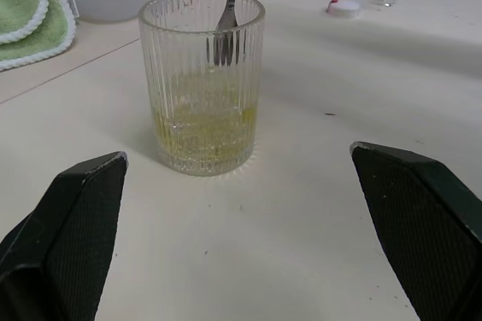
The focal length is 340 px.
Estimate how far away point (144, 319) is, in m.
0.144
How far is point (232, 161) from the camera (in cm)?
21.6
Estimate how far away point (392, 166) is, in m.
0.080
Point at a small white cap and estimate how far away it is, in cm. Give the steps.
Position in the image: (338, 8)
Opposite edges: (327, 7), (360, 9)
Apparent span = sqrt((360 - 327)^2 + (9 - 7)^2) = 33 px
Real span: about 3.8 cm
Distance from the camera = focal length * real span / apparent span = 340 * 3.8 / 33 = 39.2 cm
